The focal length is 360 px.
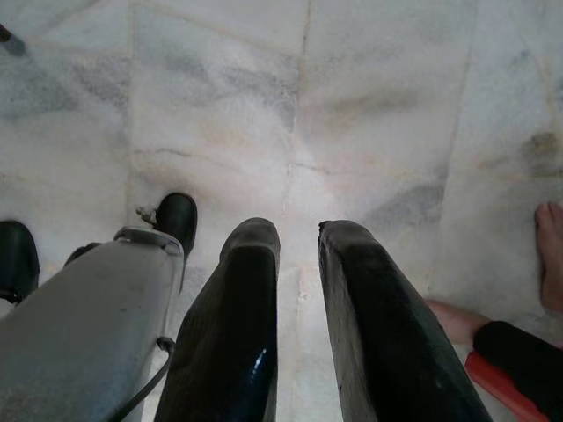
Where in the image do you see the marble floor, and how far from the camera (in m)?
(353, 106), 0.653 m

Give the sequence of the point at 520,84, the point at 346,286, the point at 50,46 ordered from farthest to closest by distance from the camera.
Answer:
the point at 520,84
the point at 50,46
the point at 346,286

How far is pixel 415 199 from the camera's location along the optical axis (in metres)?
0.694

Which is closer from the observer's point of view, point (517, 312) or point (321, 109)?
point (321, 109)

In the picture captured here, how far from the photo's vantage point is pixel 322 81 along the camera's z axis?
0.640m

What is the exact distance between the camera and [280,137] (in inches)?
25.33

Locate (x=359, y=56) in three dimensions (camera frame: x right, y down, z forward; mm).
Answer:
(146, -276, 643)

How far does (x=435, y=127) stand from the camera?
2.232ft

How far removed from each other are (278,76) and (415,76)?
26.1cm

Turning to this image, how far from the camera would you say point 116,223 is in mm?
629

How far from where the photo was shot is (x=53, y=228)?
2.021 ft

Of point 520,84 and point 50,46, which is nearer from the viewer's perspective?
point 50,46

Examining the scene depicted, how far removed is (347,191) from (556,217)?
0.453 meters

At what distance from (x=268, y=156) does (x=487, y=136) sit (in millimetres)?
440

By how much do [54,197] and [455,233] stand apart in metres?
0.756

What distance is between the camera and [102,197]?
61.9cm

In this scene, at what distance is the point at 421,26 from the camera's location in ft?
2.158

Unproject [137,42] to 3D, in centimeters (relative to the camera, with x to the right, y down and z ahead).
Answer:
(-23.8, -27.7, 59.1)
